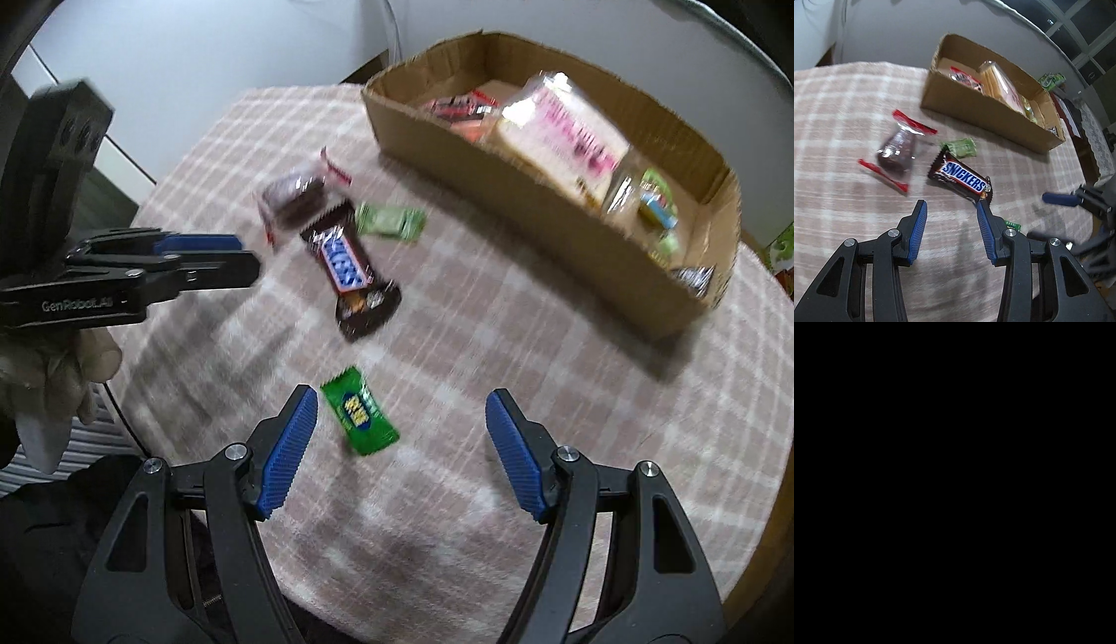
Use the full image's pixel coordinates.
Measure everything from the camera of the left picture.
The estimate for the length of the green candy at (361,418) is five centimetres.
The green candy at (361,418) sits fifteen centimetres from the camera.
